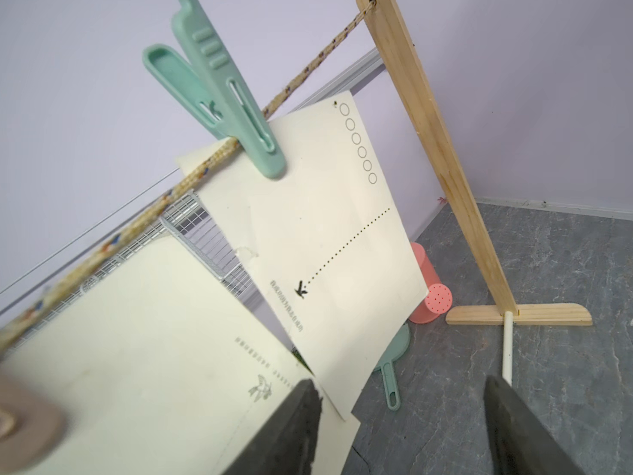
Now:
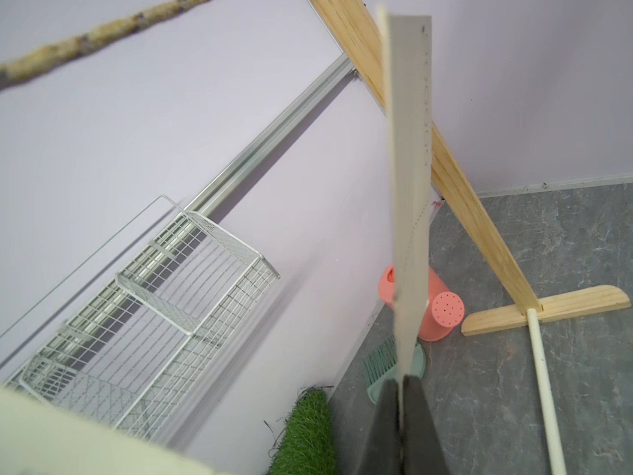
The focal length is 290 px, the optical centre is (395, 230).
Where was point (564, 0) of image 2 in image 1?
[590, 47]
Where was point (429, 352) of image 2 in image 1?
[414, 332]
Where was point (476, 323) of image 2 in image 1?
[459, 315]
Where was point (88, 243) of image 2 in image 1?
[136, 183]
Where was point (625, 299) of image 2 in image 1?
[588, 318]
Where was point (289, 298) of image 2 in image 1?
hidden
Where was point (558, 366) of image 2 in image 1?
[522, 362]
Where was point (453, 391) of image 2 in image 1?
[429, 367]
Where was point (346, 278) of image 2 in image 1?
hidden
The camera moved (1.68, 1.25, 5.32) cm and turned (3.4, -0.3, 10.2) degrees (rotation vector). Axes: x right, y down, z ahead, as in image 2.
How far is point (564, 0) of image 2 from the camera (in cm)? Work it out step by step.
Same point in image 1: (590, 47)
Lens distortion: small, but non-square pixels can throw off triangulation
Depth ≈ 37.7 cm
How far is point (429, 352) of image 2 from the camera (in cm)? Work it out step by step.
Same point in image 1: (414, 332)
Lens distortion: small, but non-square pixels can throw off triangulation
Depth ≈ 48.7 cm
